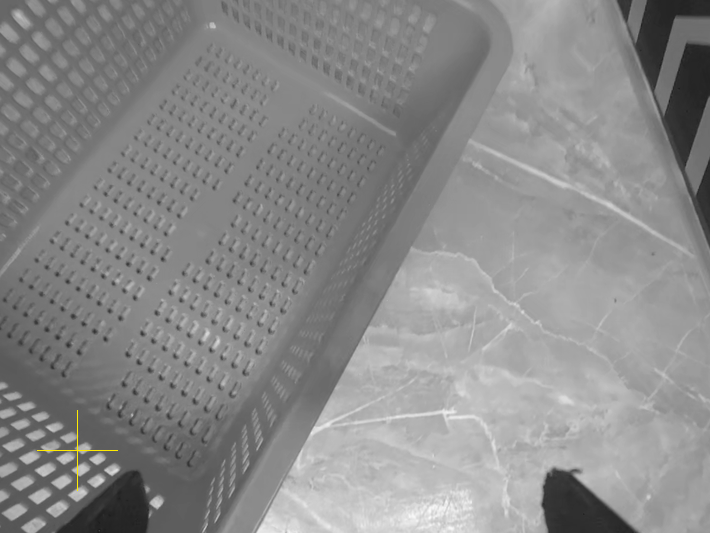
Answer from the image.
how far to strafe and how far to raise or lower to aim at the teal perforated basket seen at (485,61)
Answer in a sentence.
In the wrist camera view, aligning the jaws with the teal perforated basket seen at (485,61) takes a move of 3.1 inches to the right and 3.2 inches up.
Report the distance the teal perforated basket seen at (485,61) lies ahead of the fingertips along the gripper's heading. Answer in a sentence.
The approach-axis offset between the TCP and the teal perforated basket seen at (485,61) is 7.0 inches.
